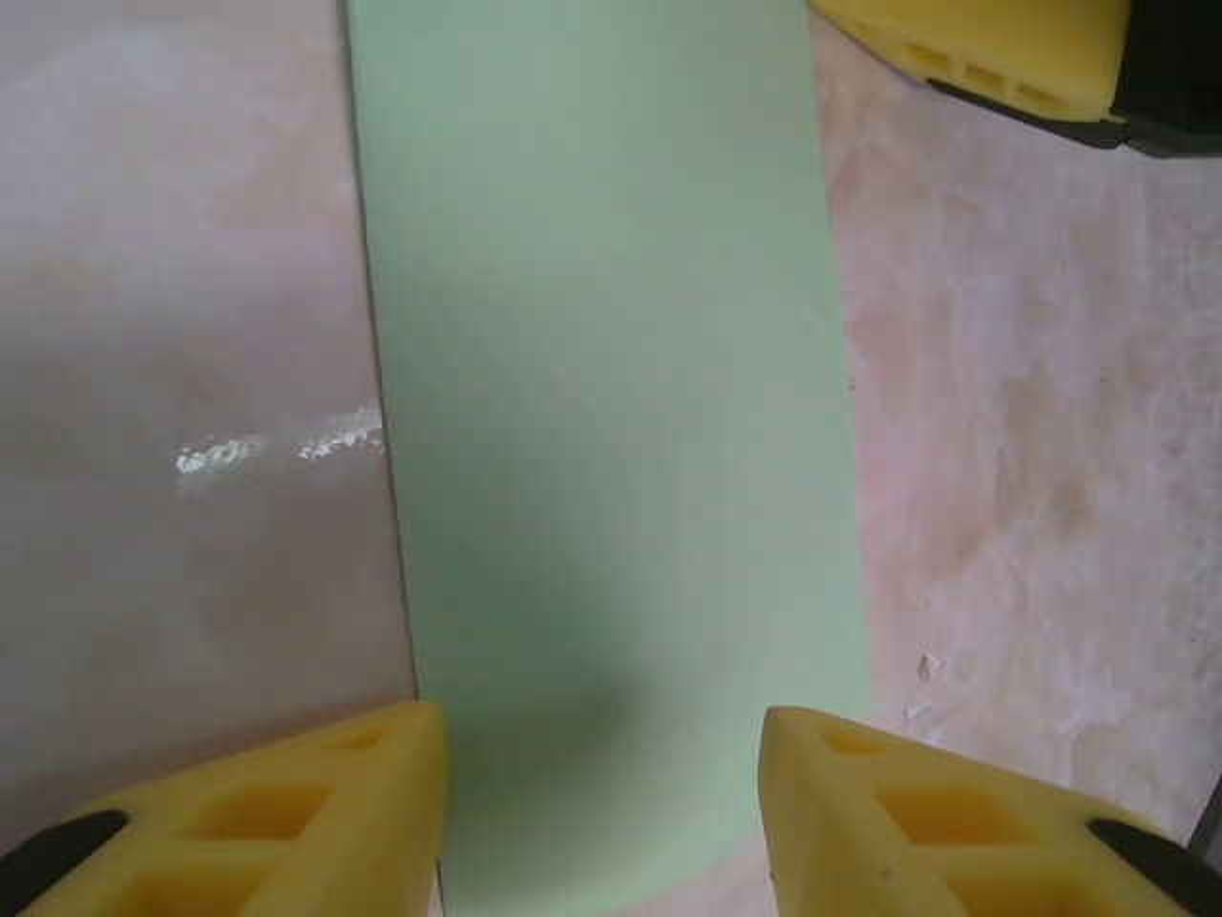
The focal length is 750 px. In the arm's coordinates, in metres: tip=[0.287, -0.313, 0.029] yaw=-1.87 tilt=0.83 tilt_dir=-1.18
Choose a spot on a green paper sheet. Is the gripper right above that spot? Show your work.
Green paper sheet: at (608, 306)
Where the gripper would land: (529, 709)
Error right in the image ≈ 0.013 m
Error up in the image ≈ 0.059 m
Image right, in the arm's axes = (cos(yaw), sin(yaw)) = (cos(-1.87), sin(-1.87)) = (-0.295, -0.956)
Image up, in the arm's axes = (-sin(yaw), cos(yaw)) = (0.956, -0.295)
Move = error right × image right + error up × image up = 0.013 × (-0.295, -0.956) + 0.059 × (0.956, -0.295) = (0.053, -0.030) m
New position = tip + move = (0.287, -0.313) + (0.053, -0.030) = (0.340, -0.343) m
Length of the move = √(0.053² + (-0.030)²) = 0.061 m
Lined up (within 0.02 m)? 0.061 ≥ 0.02, so no
